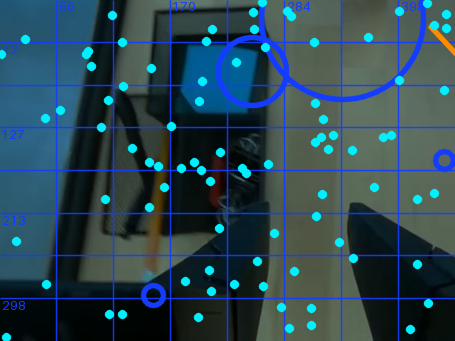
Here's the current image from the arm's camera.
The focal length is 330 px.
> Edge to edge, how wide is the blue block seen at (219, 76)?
Around 2.8 inches across.
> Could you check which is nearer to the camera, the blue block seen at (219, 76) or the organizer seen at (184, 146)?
The closer one is the organizer.
